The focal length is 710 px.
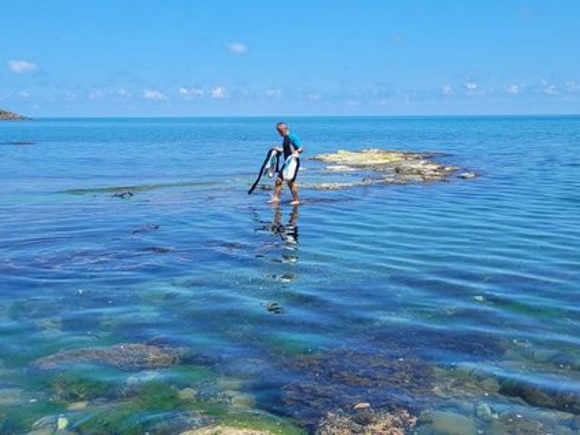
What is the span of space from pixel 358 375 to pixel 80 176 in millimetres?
33906

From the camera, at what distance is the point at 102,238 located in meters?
18.2

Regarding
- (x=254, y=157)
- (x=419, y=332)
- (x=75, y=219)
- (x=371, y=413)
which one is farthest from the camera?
(x=254, y=157)

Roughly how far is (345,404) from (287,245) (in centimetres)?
958

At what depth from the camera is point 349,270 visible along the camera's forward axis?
14.5 meters

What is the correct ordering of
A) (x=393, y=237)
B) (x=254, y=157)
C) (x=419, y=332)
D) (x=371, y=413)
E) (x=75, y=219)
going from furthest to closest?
1. (x=254, y=157)
2. (x=75, y=219)
3. (x=393, y=237)
4. (x=419, y=332)
5. (x=371, y=413)

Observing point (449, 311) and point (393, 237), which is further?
point (393, 237)

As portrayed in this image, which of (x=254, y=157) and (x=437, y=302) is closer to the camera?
(x=437, y=302)

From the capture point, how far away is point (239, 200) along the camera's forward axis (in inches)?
1049

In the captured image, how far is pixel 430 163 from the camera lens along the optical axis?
1732 inches

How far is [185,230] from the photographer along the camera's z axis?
19.6m

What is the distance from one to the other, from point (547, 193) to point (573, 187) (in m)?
3.11

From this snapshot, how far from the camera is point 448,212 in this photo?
22.9m

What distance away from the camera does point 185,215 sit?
22689mm

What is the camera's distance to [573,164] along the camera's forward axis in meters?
46.2

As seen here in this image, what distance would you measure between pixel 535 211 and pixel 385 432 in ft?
58.4

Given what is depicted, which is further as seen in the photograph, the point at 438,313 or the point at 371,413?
the point at 438,313

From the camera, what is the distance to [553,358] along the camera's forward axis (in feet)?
31.1

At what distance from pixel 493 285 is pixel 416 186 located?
18.2 m

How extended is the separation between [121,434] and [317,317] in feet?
15.1

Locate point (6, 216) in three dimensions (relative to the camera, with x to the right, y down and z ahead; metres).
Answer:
(-8.99, -0.02, 22.42)

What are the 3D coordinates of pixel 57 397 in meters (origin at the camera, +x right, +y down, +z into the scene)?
(-2.65, 2.05, 8.08)

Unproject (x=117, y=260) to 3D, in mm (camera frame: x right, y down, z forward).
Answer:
(-3734, 941, 15403)
